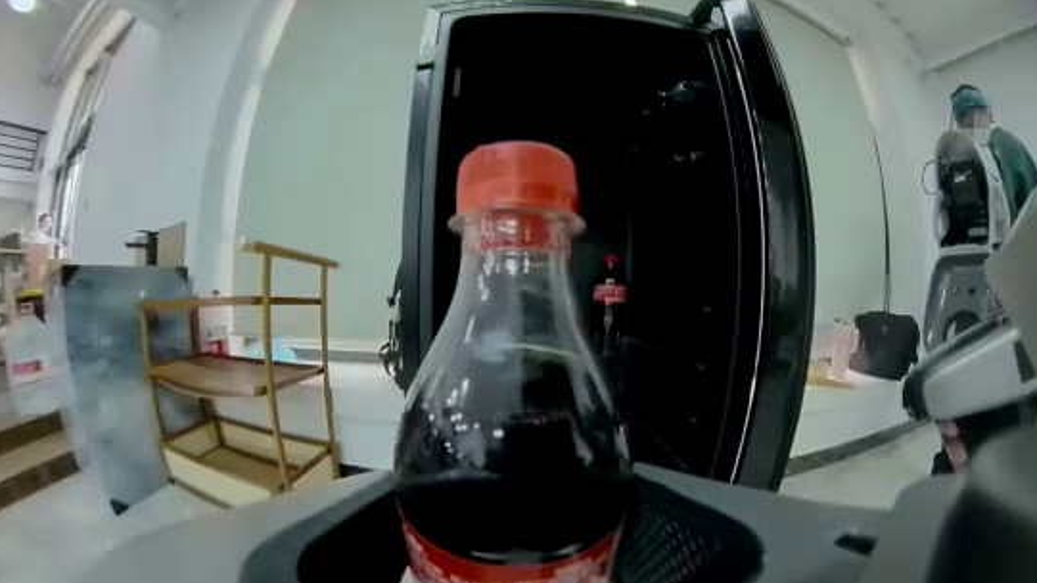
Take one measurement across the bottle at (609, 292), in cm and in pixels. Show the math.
True span ≈ 20.0 cm
Endpoints: (609, 254), (609, 357)
Apparent span = 357 - 254 = 103 px
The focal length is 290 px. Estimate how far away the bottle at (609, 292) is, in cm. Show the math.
Distance from the camera = focal length · true span / apparent span = 290 · 20.0 / 103 = 56.3 cm
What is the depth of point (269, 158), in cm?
92.5
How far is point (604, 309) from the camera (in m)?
0.526
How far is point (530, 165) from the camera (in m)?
0.090
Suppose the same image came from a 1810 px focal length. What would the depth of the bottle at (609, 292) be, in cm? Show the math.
Distance from the camera = focal length · true span / apparent span = 1810 · 20.0 / 103 = 351.5 cm
